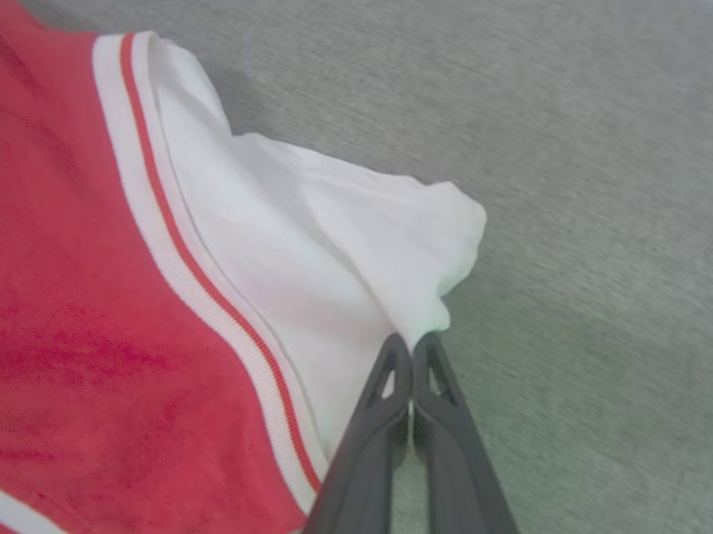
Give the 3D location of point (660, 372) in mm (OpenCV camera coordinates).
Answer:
(122, 43, 152)

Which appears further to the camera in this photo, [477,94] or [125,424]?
[477,94]

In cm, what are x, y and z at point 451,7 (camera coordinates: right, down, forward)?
(4.9, -13.4, 20.6)

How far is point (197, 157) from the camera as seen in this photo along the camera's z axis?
15.2cm

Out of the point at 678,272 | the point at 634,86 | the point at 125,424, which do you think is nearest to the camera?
the point at 125,424

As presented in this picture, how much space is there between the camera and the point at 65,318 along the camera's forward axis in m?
0.157

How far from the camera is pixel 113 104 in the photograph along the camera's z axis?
156 millimetres

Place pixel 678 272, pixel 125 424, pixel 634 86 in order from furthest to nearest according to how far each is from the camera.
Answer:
pixel 634 86 > pixel 678 272 > pixel 125 424

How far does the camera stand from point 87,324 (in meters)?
0.156

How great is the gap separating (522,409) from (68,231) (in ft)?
0.602

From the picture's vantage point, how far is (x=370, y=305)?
0.439ft

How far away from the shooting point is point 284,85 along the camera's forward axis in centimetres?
19.3

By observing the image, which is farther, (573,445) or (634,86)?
(634,86)

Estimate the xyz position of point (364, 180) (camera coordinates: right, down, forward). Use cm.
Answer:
(0.3, -3.2, 15.2)

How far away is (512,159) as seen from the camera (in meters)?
0.179

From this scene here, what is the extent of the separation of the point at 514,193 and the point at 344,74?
0.316ft

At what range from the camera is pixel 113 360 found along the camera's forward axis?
0.154 meters

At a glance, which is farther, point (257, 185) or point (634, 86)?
point (634, 86)

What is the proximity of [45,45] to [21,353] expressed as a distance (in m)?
0.120

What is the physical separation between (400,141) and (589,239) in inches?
3.66

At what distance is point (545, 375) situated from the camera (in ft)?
0.505

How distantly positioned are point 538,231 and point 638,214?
4.8 cm

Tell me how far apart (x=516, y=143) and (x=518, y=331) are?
0.281 feet
